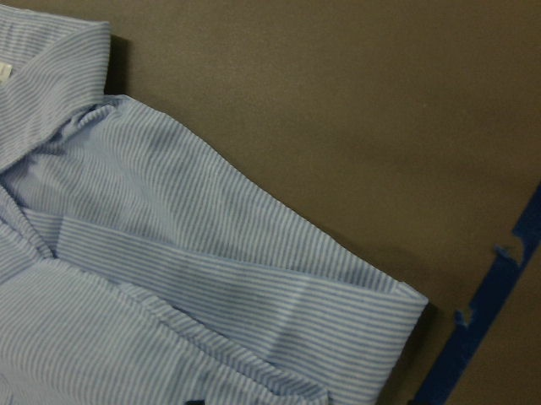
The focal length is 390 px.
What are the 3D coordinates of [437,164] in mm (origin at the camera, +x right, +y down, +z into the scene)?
(67, -15, 158)

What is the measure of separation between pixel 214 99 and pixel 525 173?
0.140 metres

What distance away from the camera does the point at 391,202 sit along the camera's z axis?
0.534 feet

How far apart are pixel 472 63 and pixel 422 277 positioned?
0.089m

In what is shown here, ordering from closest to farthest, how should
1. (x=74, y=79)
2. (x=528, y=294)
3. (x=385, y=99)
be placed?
1. (x=528, y=294)
2. (x=385, y=99)
3. (x=74, y=79)

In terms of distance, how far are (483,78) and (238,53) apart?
11.1cm

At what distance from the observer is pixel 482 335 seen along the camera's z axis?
14.7cm

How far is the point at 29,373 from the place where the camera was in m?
0.165

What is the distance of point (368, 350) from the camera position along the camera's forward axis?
5.78 inches

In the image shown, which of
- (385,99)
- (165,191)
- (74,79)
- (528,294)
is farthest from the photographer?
(74,79)

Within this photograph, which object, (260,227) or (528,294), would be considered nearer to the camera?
(528,294)

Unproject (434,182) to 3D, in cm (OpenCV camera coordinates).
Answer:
(6.6, -0.8, 15.8)

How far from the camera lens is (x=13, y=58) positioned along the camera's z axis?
24.8 centimetres

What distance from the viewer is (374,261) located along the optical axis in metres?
0.162

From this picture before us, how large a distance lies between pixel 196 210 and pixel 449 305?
0.383 ft

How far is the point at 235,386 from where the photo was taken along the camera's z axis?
0.520 feet

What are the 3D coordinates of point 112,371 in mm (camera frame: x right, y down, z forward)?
(-64, 69, 158)

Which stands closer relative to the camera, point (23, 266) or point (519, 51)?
point (519, 51)

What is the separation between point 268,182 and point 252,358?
0.077 metres

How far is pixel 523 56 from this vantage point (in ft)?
0.498

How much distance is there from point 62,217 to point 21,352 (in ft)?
0.244

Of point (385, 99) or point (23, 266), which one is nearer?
point (385, 99)

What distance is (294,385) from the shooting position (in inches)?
6.22
